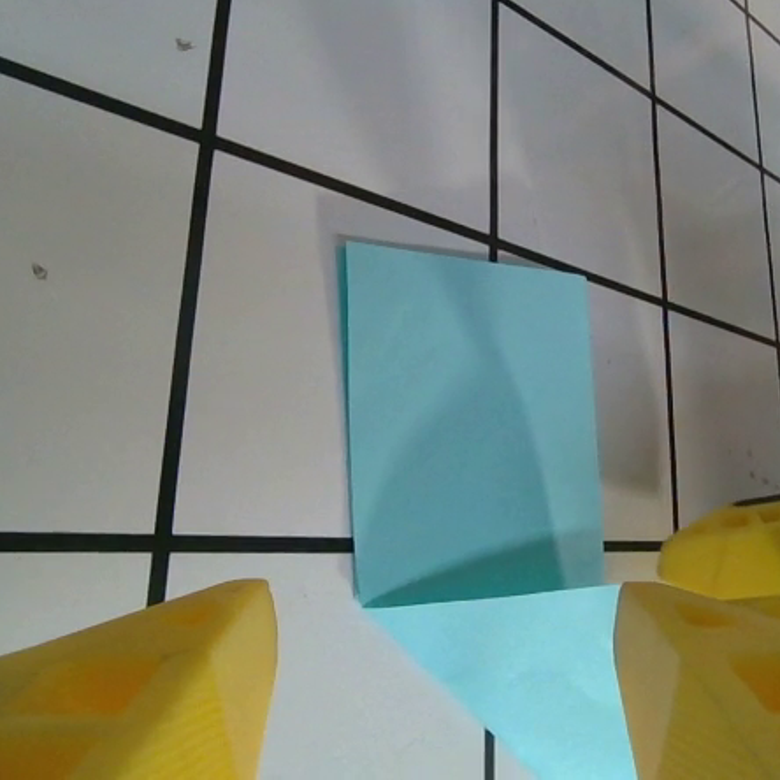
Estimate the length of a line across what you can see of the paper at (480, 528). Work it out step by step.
Real size ≈ 14.6 cm
Edges: (457, 258), (499, 738)
Size in the image = √((499 − 457)² + (738 − 258)²) = 482 px
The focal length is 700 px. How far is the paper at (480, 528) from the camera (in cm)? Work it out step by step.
Depth = focal length × real size ÷ size in the image = 700 × 14.6 ÷ 482 = 21.2 cm
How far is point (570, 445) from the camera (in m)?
0.243
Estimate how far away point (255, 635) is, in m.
0.085
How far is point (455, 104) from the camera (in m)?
0.236
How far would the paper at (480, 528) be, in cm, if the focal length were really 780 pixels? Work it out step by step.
Depth = focal length × real size ÷ size in the image = 780 × 14.6 ÷ 482 = 23.6 cm
